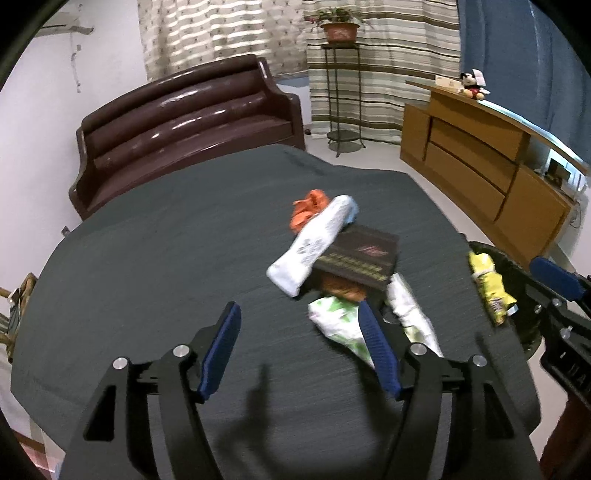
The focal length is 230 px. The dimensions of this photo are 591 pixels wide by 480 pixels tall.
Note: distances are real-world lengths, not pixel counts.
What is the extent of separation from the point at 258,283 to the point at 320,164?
266 millimetres

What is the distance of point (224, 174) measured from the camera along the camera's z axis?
1.211 ft

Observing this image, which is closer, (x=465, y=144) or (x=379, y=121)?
(x=465, y=144)

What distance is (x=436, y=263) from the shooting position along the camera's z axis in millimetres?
185

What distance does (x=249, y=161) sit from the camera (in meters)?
0.403

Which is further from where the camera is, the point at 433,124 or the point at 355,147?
the point at 355,147

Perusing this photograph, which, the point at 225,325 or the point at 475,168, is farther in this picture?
the point at 475,168

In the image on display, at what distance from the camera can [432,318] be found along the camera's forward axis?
0.148 m

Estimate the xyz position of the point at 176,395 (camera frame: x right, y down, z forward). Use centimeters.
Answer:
(-3.6, 4.3, 4.8)

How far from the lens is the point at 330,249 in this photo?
16.9 centimetres

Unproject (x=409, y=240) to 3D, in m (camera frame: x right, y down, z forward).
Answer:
(0.111, -0.006, 0.210)

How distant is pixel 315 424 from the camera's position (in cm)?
10.7

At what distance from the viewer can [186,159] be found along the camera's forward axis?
126.3 centimetres

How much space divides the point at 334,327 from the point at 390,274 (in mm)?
53

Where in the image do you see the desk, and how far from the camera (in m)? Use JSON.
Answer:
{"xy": [148, 259], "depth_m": 0.226}

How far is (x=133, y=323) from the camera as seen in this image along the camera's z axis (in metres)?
0.164

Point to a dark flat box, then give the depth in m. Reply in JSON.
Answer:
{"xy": [360, 254], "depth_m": 0.162}

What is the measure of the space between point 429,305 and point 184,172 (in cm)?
47.0

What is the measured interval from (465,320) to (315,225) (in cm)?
15.4
